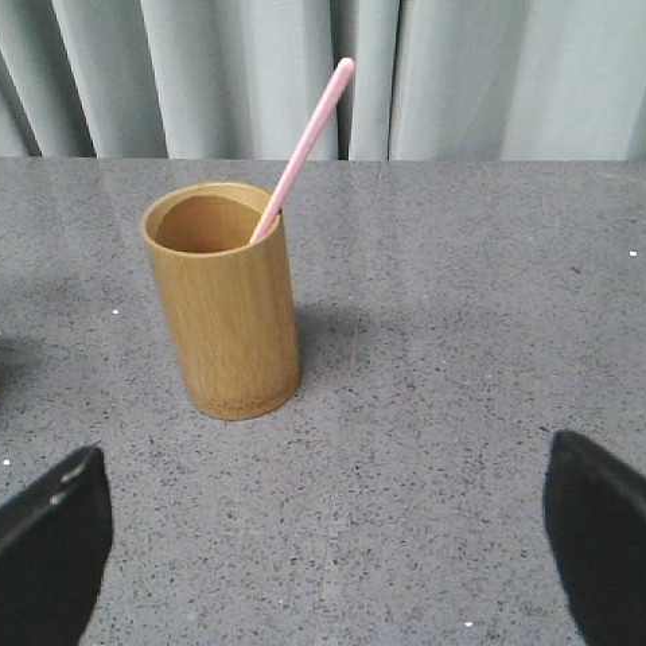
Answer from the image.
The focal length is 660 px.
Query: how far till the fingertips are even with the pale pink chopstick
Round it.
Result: 23 centimeters
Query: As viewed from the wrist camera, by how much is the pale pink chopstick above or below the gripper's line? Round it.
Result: up 6 centimeters
